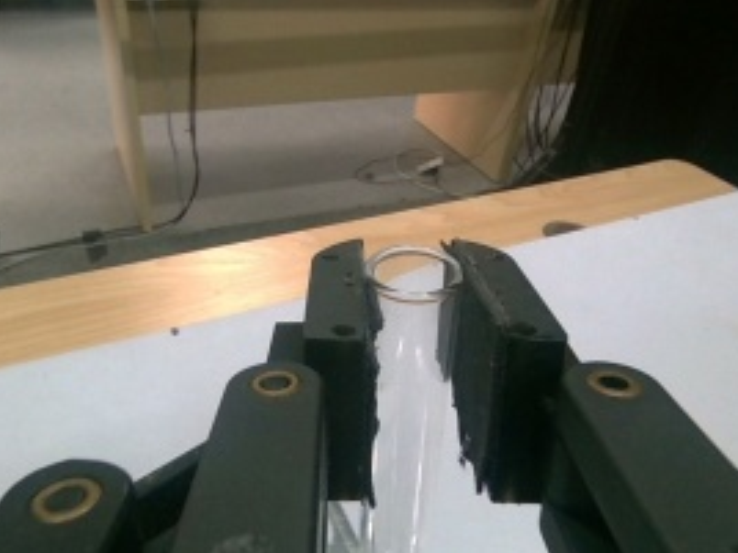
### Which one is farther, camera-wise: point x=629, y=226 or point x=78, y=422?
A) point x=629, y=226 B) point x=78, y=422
A) point x=629, y=226

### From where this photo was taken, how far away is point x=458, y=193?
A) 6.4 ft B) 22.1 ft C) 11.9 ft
A) 6.4 ft

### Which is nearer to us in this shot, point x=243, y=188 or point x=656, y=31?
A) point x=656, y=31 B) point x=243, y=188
A) point x=656, y=31

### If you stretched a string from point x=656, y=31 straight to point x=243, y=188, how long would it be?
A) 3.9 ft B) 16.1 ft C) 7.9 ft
A) 3.9 ft

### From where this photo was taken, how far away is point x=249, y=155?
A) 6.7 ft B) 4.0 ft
A) 6.7 ft

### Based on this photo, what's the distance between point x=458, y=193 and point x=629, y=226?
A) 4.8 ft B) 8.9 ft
A) 4.8 ft

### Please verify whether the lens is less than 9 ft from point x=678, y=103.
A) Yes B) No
A) Yes

